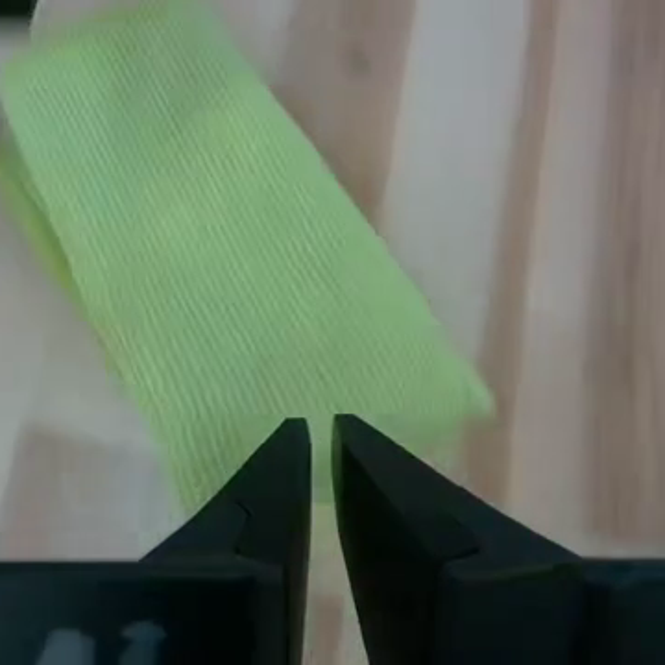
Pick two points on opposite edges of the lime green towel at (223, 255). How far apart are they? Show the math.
Physical size ~ 8.2 cm
Endpoints: (96, 330), (341, 187)
Size in pixels = sqrt((341 - 96)**2 + (330 - 187)**2) = 284 px
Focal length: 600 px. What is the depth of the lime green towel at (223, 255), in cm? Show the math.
Depth = focal length * physical size / size in pixels = 600 * 8.2 / 284 = 17.3 cm
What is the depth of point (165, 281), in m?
0.171
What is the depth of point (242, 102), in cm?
18.4
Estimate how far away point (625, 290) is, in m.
0.164
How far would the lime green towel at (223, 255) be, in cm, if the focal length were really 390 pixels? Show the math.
Depth = focal length * physical size / size in pixels = 390 * 8.2 / 284 = 11.3 cm
